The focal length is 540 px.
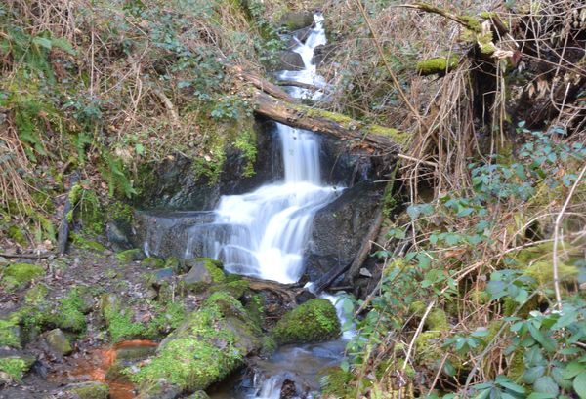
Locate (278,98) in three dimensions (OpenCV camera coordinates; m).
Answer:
(-0.23, -1.67, 8.83)

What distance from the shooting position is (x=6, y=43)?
7.61 meters

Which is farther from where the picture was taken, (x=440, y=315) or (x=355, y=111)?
(x=355, y=111)

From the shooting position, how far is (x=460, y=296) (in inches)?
156

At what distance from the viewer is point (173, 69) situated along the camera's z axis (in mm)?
8984

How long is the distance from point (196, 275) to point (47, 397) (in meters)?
2.37

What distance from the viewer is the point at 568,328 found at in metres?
2.51

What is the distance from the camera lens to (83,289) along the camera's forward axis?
6.12 metres

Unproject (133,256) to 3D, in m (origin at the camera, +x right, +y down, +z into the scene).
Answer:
(-2.12, 0.75, 7.12)

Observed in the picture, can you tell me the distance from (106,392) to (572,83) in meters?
5.01

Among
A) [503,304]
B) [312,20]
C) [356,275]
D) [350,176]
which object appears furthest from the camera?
[312,20]

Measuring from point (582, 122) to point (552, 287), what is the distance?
7.60 ft

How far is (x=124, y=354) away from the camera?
5.42m

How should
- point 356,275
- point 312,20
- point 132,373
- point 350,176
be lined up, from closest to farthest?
point 132,373
point 356,275
point 350,176
point 312,20

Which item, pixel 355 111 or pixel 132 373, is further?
pixel 355 111

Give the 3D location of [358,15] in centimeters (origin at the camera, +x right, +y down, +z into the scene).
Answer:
(125, -351, 1022)

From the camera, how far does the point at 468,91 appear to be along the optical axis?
528cm

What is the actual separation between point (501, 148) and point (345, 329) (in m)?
2.86

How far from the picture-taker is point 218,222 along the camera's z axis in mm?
7898

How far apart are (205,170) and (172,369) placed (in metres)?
4.13

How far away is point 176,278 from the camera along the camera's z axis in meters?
6.59

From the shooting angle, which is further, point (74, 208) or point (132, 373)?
point (74, 208)

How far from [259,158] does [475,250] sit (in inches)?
221
